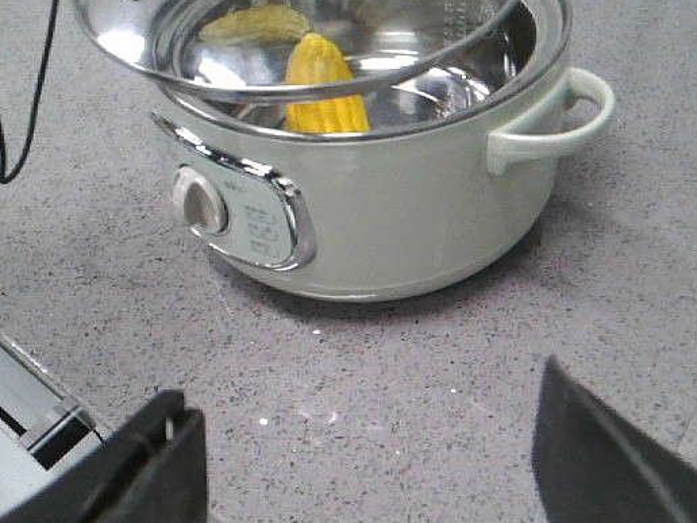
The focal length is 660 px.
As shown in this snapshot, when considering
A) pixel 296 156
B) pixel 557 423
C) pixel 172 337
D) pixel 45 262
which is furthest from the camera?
pixel 45 262

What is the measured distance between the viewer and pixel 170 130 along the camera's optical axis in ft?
1.140

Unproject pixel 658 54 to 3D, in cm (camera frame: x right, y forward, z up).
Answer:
(26.3, 56.5, 17.6)

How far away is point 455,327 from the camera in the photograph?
0.388m

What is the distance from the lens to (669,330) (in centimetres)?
37.5

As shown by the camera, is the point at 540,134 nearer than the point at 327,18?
Yes

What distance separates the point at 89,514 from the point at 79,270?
40.0 cm

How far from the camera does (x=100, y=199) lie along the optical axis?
496 millimetres

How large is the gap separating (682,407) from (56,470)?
33.3cm

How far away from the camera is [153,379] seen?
1.256ft

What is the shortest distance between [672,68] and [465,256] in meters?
0.316

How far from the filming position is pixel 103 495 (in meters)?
0.081

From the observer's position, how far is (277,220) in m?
0.329

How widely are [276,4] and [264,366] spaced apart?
24.5 cm

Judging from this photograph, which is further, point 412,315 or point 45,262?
point 45,262

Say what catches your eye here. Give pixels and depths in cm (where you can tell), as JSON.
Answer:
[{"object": "pot handle", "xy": [546, 145], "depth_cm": 30.5}, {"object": "yellow corn", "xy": [330, 115], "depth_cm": 38.7}, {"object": "metal rail", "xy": [6, 389]}, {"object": "glass lid", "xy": [291, 11]}]

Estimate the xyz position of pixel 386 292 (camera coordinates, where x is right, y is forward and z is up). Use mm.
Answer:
(21, 370, -17)

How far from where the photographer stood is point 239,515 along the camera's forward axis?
325 mm
